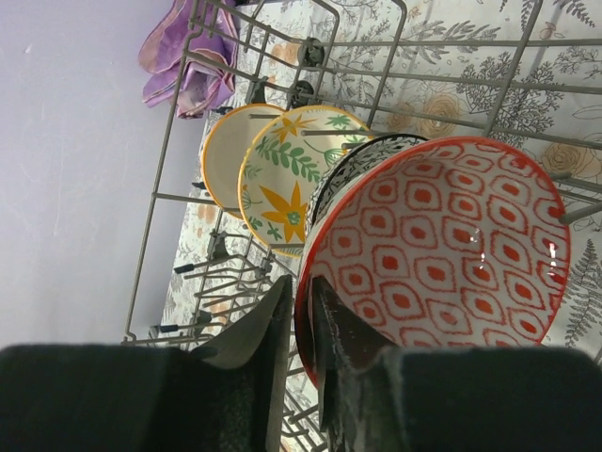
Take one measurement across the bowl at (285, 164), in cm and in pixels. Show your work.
Actual size ≈ 11.4 cm
Edges: (254, 235), (331, 106)
Size in the image = sqrt((331 - 254)^2 + (235 - 106)^2) = 150 px
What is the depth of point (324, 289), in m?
0.118
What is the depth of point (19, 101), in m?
0.571
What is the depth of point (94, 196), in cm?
68.7
